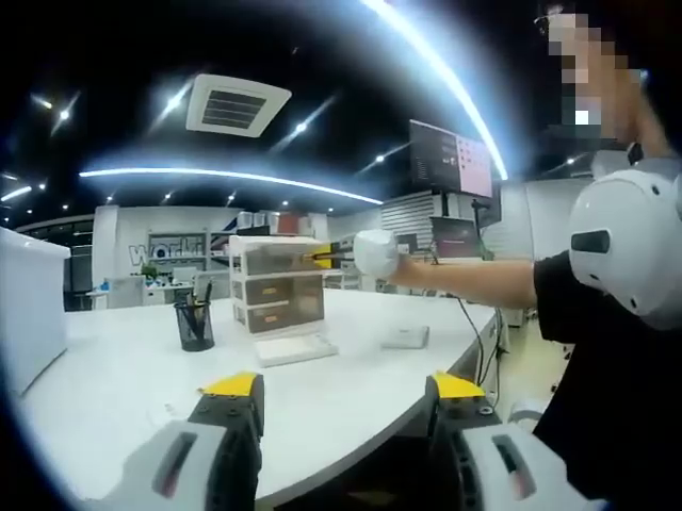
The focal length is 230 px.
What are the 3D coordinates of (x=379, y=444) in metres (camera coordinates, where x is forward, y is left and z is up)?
(0.173, -0.035, -0.176)

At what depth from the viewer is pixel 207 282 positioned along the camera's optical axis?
6.082 feet

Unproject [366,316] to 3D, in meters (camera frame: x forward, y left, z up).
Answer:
(0.663, -0.062, -0.142)

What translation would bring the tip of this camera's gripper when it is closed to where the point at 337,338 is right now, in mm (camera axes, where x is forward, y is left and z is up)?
(355, 15, -101)

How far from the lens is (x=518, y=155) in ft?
9.258

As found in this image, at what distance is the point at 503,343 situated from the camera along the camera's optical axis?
1.677m

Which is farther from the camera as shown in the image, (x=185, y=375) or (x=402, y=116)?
(x=402, y=116)

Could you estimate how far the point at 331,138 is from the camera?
2.939 metres

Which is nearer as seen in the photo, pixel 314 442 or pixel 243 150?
pixel 314 442

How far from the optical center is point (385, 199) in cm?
573.6

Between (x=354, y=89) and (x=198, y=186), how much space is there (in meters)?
3.666

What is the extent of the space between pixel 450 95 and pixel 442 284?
2733 millimetres

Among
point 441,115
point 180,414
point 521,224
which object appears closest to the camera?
point 180,414

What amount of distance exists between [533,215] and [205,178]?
673.2 cm

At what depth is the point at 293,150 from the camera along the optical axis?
3.138 meters

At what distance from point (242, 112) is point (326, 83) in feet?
3.041

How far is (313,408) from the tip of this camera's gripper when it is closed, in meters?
0.153

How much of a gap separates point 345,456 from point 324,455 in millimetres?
19

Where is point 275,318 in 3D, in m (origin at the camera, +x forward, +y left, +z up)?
(0.529, 0.173, -0.122)

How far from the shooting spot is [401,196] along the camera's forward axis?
5504 millimetres

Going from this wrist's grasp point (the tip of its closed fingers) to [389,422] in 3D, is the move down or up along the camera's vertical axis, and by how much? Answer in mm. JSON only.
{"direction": "down", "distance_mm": 108}

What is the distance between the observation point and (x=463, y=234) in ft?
3.529

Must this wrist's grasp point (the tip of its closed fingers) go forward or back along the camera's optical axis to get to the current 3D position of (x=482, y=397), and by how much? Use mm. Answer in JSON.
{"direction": "back", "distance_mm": 49}

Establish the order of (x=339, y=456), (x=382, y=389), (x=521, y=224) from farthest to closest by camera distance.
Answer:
(x=521, y=224), (x=382, y=389), (x=339, y=456)

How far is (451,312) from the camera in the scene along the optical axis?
633 mm

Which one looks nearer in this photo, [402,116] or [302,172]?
[402,116]

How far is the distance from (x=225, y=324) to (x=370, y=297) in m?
0.644
